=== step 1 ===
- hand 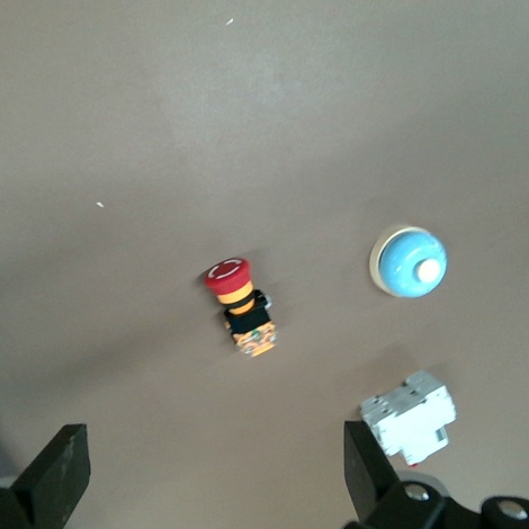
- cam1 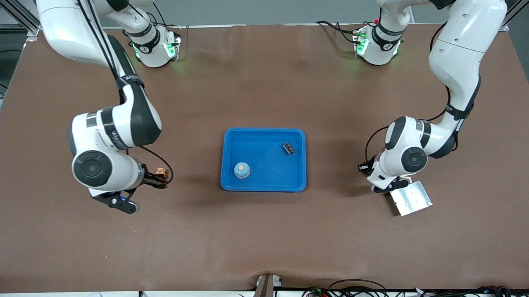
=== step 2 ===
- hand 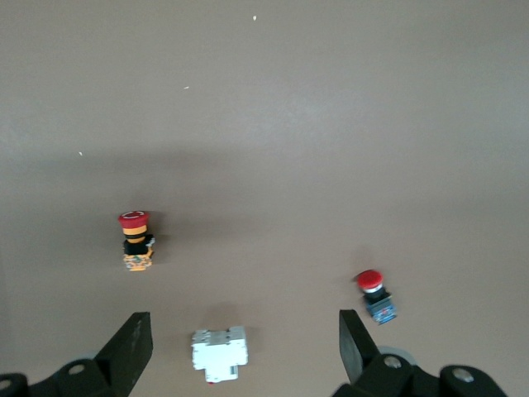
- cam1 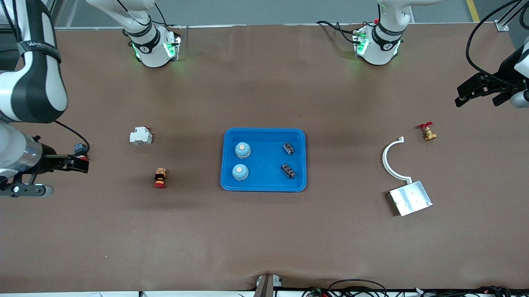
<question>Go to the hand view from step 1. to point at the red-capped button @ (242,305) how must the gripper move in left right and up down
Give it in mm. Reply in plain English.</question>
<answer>For a straight-on approach to the red-capped button @ (242,305), shift the end effector 11 mm right and 12 mm up.</answer>
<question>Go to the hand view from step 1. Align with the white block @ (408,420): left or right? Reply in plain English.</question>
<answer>Relative to the gripper, the white block @ (408,420) is on the right.</answer>
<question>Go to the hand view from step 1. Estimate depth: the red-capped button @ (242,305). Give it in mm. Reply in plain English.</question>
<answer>The camera depth at the red-capped button @ (242,305) is 347 mm.</answer>
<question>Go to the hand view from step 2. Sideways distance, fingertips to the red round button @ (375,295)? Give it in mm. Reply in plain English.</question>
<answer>The left-right offset of the red round button @ (375,295) with respect to the end effector is 179 mm right.</answer>
